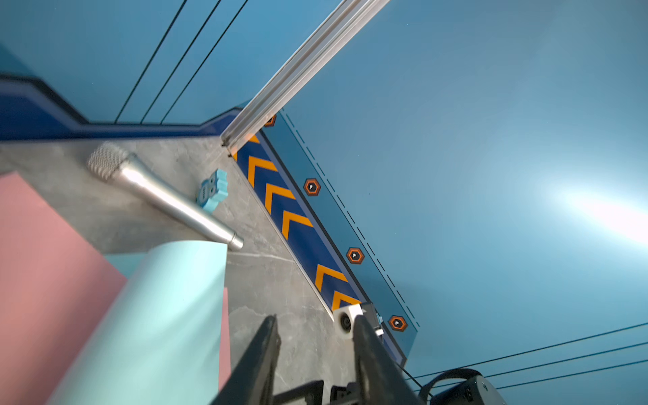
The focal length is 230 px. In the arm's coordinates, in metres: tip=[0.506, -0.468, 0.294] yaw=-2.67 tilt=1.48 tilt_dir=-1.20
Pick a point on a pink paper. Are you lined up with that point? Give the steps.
Pink paper: pixel (61, 286)
Spot straight below the gripper: (211, 377)
Offset right in the image ≈ -0.091 m
Offset up in the image ≈ 0.091 m
Image right, in the arm's axes = (cos(yaw), sin(yaw)) = (cos(-2.67), sin(-2.67)) = (-0.891, -0.454)
Image up, in the arm's axes = (-sin(yaw), cos(yaw)) = (0.454, -0.891)
Move = offset right · image right + offset up · image up = -0.091 · (-0.891, -0.454) + 0.091 · (0.454, -0.891) = (0.122, -0.040) m
Goal = tip + move = (0.506, -0.468) + (0.122, -0.040) = (0.628, -0.508) m
Length of the move = √(0.122² + (-0.040)²) = 0.128 m
Lined up (within 0.02 m)? 0.128 ≥ 0.02, so no
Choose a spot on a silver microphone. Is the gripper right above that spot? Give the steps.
Silver microphone: pixel (115, 165)
Spot straight below the gripper: (211, 377)
Offset right in the image ≈ -0.139 m
Offset up in the image ≈ 0.208 m
Image right, in the arm's axes = (cos(yaw), sin(yaw)) = (cos(-2.67), sin(-2.67)) = (-0.891, -0.454)
Image up, in the arm's axes = (-sin(yaw), cos(yaw)) = (0.454, -0.891)
Move = offset right · image right + offset up · image up = -0.139 · (-0.891, -0.454) + 0.208 · (0.454, -0.891) = (0.218, -0.122) m
Goal = tip + move = (0.506, -0.468) + (0.218, -0.122) = (0.724, -0.590) m
Length of the move = √(0.218² + (-0.122)²) = 0.250 m
Lined up (within 0.02 m)? 0.250 ≥ 0.02, so no
